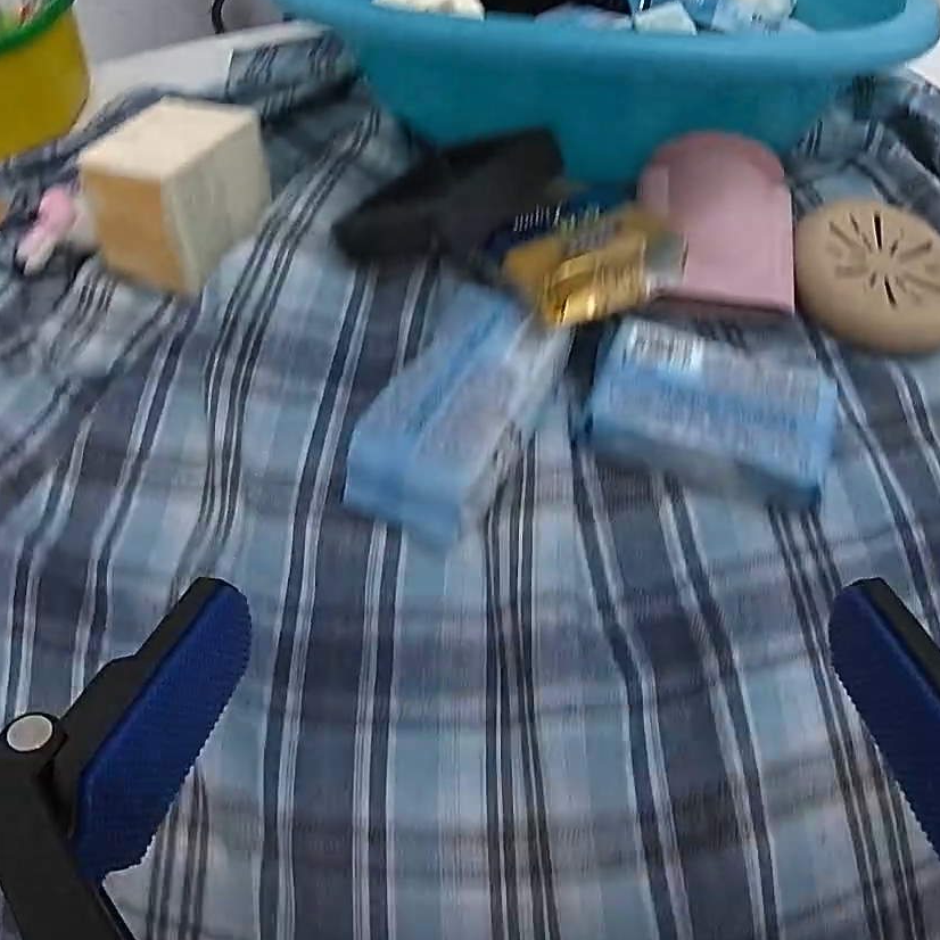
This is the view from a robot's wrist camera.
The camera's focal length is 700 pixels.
1. Across the image, toward the blue basin seen at column 601, row 91, which way does the beige round disc need to go? Left or right?
Left
2. in this photo, which way does the pink case seen at column 732, row 228 have to slide to end up at the beige round disc: right or left?
Right
3. In the wrist camera image, does the beige round disc need to be moved right or left to be at the gold foil packet?
Left
4. where is the plaid cloth seen at column 544, row 751 relative to the beige round disc seen at column 882, row 279 in camera left/right, up/down, forward/back terms? Report lengths in mm. No need to be exact.
Left: 135 millimeters, then down: 132 millimeters, then back: 97 millimeters
5. If the pink case seen at column 732, row 228 is the reference, is the plaid cloth seen at column 544, row 751 farther from the camera or closer?
Closer
6. In this wrist-camera image, is the plaid cloth seen at column 544, row 751 closer to the camera than the blue basin seen at column 601, row 91 or farther from it?
Closer
